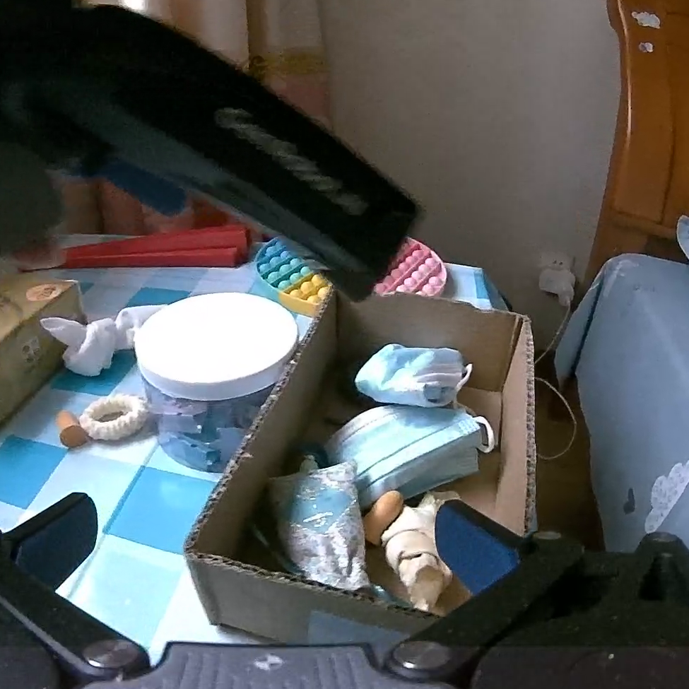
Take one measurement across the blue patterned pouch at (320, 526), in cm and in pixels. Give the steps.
Actual span ~ 4.1 cm
Opposite edges: (277, 533), (361, 520)
Apparent span = sqrt((361 - 277)**2 + (533 - 520)**2) = 85 px
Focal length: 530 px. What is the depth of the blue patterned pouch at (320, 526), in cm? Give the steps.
Depth = focal length * actual span / apparent span = 530 * 4.1 / 85 = 25.6 cm
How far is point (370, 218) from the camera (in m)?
0.097
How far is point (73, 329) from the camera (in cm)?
37.8
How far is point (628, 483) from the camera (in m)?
0.668
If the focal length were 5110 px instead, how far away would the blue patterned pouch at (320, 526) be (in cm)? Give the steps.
Depth = focal length * actual span / apparent span = 5110 * 4.1 / 85 = 246.5 cm
